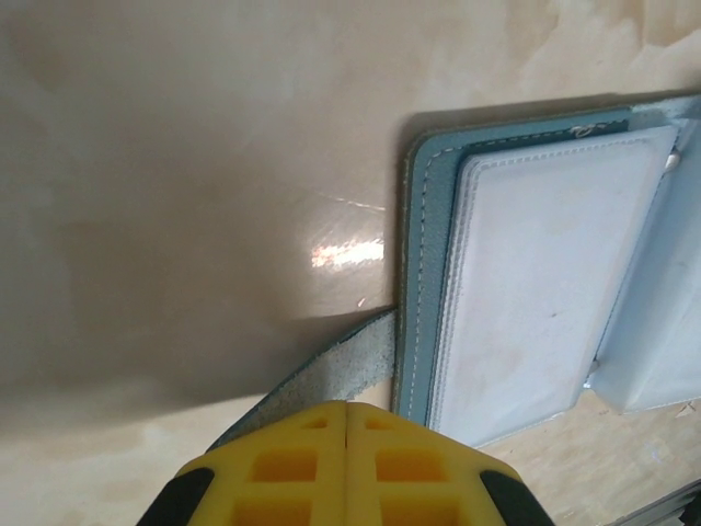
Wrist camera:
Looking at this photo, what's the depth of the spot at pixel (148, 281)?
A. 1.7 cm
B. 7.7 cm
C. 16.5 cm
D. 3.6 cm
B. 7.7 cm
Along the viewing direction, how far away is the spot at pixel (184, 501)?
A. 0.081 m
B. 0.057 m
B. 0.057 m
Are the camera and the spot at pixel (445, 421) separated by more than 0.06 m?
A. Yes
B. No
A. Yes
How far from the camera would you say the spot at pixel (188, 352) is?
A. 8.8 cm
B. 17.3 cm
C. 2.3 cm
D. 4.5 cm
A. 8.8 cm
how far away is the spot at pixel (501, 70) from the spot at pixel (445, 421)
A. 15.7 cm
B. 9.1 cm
B. 9.1 cm
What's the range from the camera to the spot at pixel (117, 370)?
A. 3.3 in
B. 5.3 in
A. 3.3 in
